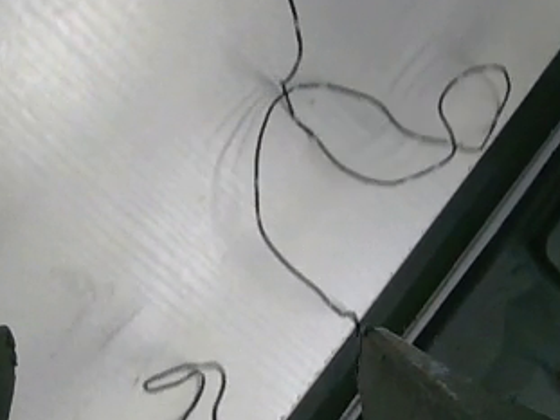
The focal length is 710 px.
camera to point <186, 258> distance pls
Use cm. about 28.1 cm
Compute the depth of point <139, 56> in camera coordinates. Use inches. about 10.4 in
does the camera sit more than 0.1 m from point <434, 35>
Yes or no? yes
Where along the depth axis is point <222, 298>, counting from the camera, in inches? about 11.4 in
